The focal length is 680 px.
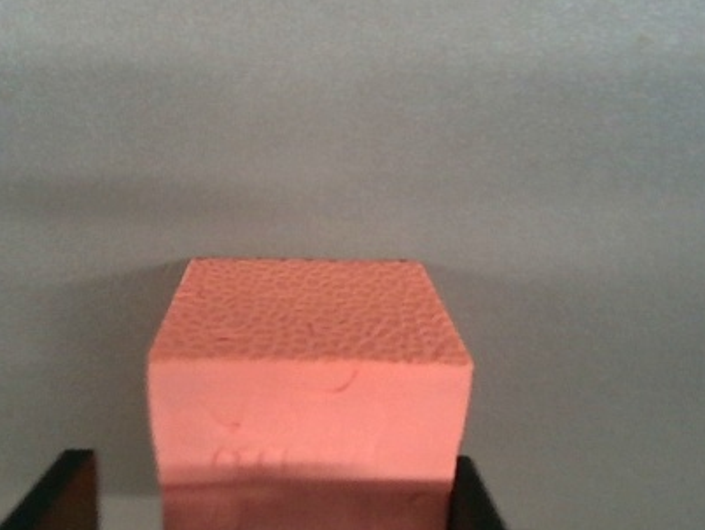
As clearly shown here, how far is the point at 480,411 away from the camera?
190 mm

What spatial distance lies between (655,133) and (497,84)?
0.136ft

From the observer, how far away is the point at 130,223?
166mm

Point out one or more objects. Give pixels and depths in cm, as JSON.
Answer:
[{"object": "orange block", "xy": [307, 441], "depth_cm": 12.5}]

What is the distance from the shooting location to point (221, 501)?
0.128 metres

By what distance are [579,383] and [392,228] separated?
2.71 inches

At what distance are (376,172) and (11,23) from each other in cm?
9.2

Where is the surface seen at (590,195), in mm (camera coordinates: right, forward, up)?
(59, 173, 18)

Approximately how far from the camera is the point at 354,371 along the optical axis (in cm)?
12.1

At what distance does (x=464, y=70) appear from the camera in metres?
0.161

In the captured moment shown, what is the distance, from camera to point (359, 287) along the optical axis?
0.156 m

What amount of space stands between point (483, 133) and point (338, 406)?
80 mm

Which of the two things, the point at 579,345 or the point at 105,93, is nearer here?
the point at 105,93

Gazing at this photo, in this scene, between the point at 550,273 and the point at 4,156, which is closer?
the point at 4,156

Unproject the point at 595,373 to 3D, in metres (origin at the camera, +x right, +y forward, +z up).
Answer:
(0.066, 0.189, -0.029)

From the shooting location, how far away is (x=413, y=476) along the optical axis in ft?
0.426

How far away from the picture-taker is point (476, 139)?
0.546 feet

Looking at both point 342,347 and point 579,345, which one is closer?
point 342,347
